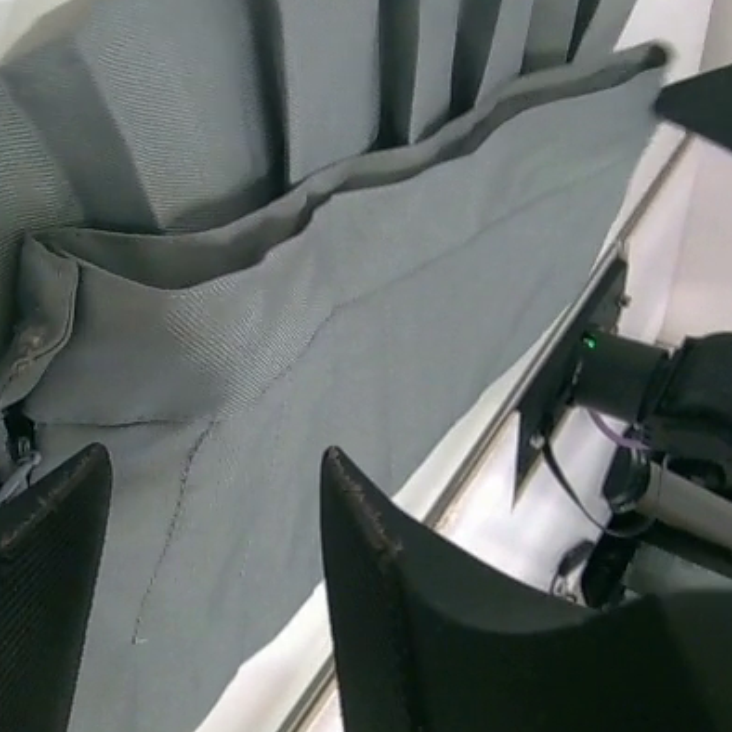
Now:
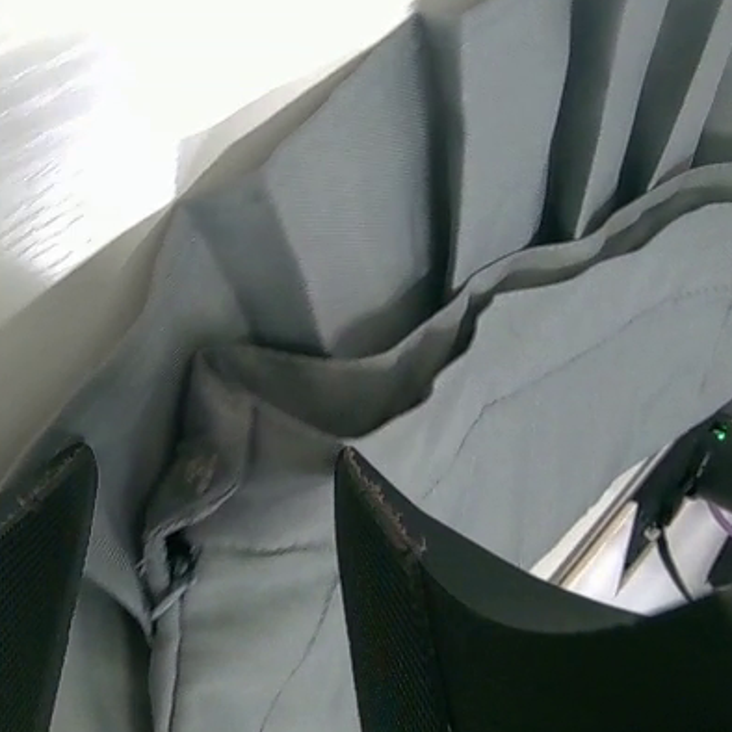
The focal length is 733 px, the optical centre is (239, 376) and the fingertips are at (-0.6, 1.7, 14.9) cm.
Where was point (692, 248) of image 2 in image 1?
[526, 148]
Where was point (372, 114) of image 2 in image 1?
out of view
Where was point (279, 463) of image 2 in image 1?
[110, 319]
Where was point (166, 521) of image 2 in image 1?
out of view
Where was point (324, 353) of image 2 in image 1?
[159, 231]
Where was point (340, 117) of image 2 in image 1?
out of view
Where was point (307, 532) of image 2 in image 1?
[154, 403]
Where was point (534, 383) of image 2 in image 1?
[384, 288]
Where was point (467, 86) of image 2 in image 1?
out of view
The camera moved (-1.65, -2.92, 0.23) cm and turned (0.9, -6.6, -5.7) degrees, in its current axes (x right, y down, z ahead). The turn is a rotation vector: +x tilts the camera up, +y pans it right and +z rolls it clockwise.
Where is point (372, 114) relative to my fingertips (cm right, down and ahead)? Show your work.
Match in image 1: out of view, so can't triangulate
Depth by eye ≈ 17.2 cm
Right of the camera = (x - centre x) × depth / focal length = (372 - 239) × 17.2 / 733 = 3.1 cm
Down from the camera = (y - centre y) × depth / focal length = (114 - 376) × 17.2 / 733 = -6.1 cm
Offset = (right, down, depth) - fingertips = (3.1, -6.1, 17.2) - (-0.6, 1.7, 14.9) = (3.7, -7.8, 2.3) cm
Would the fingertips close on that exact spot? no
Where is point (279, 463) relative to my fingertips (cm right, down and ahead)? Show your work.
Match in image 1: (110, 319)
Lens distortion: small
With the camera's turn undone = (110, 319) rotated by (-0.9, 6.6, 5.7) degrees = (201, 323)
Disparity in y = 323 - 463 = -140 px
Pixels from centre = 323 - 376 = -53 px
Depth = (focal length × move down - pixels from centre × move ahead) / disparity = (733 × (-2.92) - (-53) × 0.23) / (-140) = (-2140.36 - (-12.19)) / (-140) = -2128.17 / (-140) = 15.2 cm
Right of the camera = (x - centre x) × depth / focal length = (279 - 239) × 15.2 / 733 = 0.8 cm
Down from the camera = (y - centre y) × depth / focal length = (463 - 376) × 15.2 / 733 = 1.8 cm
Offset = (right, down, depth) - fingertips = (0.8, 1.8, 15.2) - (-0.6, 1.7, 14.9) = (1.4, 0.1, 0.3) cm
Would the fingertips close on that exact spot? yes
